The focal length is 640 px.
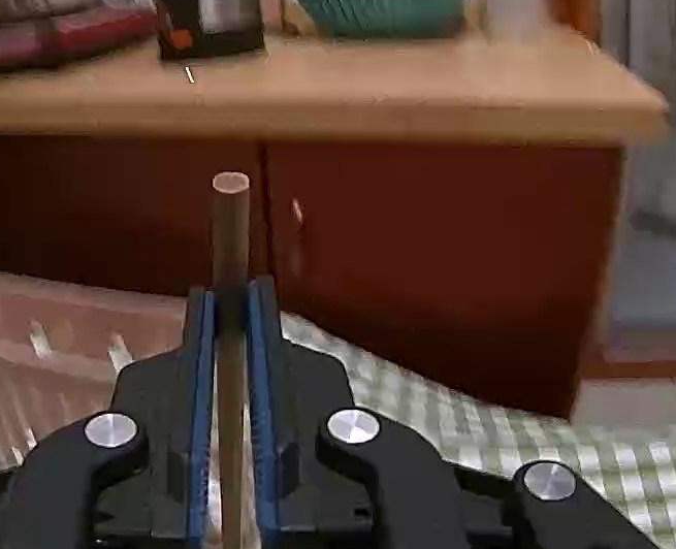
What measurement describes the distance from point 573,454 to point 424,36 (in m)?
0.660

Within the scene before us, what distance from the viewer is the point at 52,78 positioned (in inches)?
29.14

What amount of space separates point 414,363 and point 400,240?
16.1 cm

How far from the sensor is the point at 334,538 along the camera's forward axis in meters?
0.069

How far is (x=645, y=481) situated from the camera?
39.4cm

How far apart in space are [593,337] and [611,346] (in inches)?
37.13

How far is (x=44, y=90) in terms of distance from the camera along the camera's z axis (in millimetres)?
677

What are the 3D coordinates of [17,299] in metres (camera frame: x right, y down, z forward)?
(-0.197, 0.022, 0.359)

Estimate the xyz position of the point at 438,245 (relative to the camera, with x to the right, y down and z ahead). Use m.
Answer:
(0.105, -0.029, 0.660)

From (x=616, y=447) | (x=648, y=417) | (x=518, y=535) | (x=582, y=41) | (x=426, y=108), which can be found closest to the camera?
(x=518, y=535)

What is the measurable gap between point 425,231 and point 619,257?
1055 millimetres

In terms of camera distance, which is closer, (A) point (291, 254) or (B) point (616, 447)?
(B) point (616, 447)

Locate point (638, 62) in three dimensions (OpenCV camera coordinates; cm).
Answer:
(62.2, -38.8, 112.6)

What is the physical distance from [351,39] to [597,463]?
2.253 feet

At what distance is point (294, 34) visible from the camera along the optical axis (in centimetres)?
97.0

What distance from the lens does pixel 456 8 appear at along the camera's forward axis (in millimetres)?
860

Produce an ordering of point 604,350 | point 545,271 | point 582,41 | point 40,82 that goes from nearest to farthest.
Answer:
1. point 545,271
2. point 40,82
3. point 582,41
4. point 604,350

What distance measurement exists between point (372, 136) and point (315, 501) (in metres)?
0.561

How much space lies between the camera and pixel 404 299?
699mm

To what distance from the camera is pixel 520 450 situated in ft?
1.429

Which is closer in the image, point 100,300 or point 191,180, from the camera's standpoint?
point 100,300

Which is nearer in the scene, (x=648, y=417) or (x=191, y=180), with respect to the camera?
(x=191, y=180)

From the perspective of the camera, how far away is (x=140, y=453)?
74 millimetres
